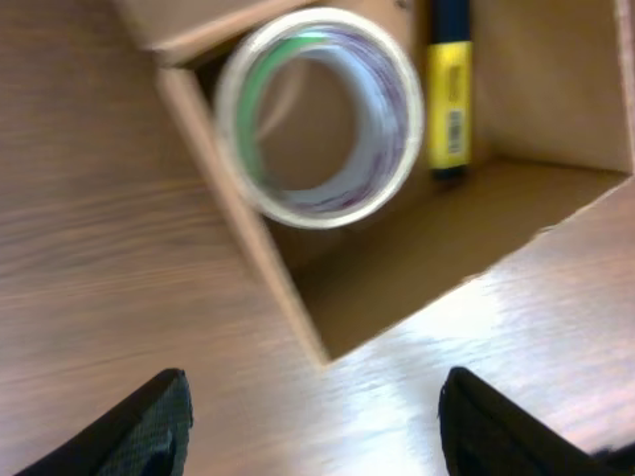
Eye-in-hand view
1. Quick sanity check: the point at (439, 126) more than 64 centimeters out from the camera? True or false?
false
2. Am I right that the point at (371, 331) is closer to the camera than the point at (33, 275), or not? True or false?
true
3. The point at (275, 393) is less than 60 centimeters from camera, true? True or false?
true
4. Please identify which of the point at (257, 32) and the point at (147, 202) is nearest the camera.
the point at (257, 32)
5. The point at (439, 126) from the point at (557, 271), distance? Answer in cm.
18 centimeters
6. the depth at the point at (557, 271)? Answer in cm.
36 centimeters
7. Report the point-to-point distance between the point at (147, 202) and the point at (371, 331). Answer in cm.
14 centimeters
8. How far do you reckon the point at (275, 393) is from the point at (257, 32)? Answer in cm.
23 centimeters
